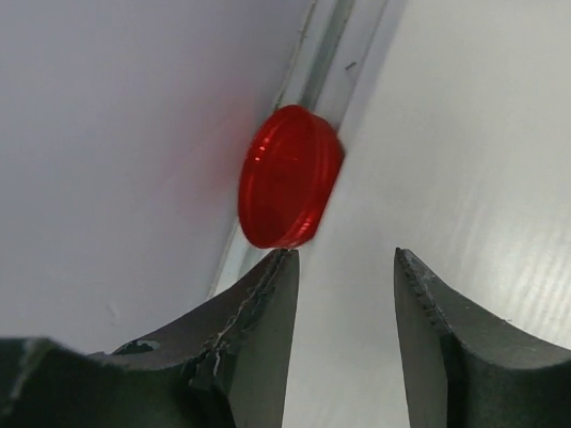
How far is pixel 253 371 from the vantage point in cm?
8.6

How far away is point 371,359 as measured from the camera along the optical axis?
182mm

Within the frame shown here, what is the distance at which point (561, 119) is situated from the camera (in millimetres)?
151

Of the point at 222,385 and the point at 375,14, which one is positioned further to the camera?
the point at 375,14

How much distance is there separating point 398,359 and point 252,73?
137mm

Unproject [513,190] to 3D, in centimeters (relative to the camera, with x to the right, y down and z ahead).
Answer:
(8.3, -0.8, 15.8)

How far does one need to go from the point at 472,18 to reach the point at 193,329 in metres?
0.145

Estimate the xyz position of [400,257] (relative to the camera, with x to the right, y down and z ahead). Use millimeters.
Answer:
(34, 13, 132)

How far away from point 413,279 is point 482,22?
0.350 feet

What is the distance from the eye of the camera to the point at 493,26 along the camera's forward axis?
158 mm

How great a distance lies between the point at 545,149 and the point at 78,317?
18.1 cm

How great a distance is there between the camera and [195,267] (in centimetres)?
22.8

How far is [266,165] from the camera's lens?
0.213 meters

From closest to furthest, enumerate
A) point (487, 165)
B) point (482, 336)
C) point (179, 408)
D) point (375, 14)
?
point (179, 408)
point (482, 336)
point (487, 165)
point (375, 14)

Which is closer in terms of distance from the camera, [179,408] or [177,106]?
[179,408]

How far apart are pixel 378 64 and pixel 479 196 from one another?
0.065m

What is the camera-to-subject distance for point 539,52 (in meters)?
0.152

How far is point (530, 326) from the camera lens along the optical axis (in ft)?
0.521

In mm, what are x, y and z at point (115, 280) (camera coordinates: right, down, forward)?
(-65, 26, 190)

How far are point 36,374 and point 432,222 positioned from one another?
15.3 centimetres

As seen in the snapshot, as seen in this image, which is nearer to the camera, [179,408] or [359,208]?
[179,408]

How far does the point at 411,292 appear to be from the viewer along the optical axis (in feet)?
0.338

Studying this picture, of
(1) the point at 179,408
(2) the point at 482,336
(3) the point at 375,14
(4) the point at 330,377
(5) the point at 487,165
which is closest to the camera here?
(1) the point at 179,408
